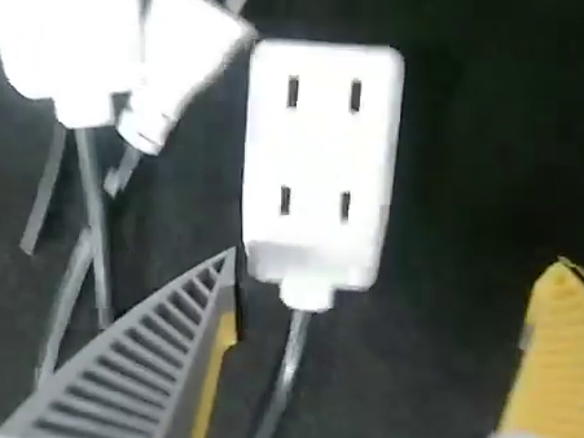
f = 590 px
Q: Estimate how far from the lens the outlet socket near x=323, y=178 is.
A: 0.127 meters
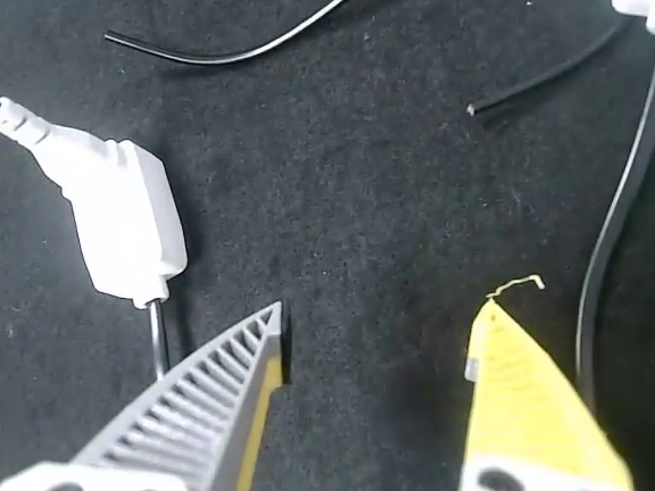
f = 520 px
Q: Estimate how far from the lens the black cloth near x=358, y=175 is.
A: 0.164 meters
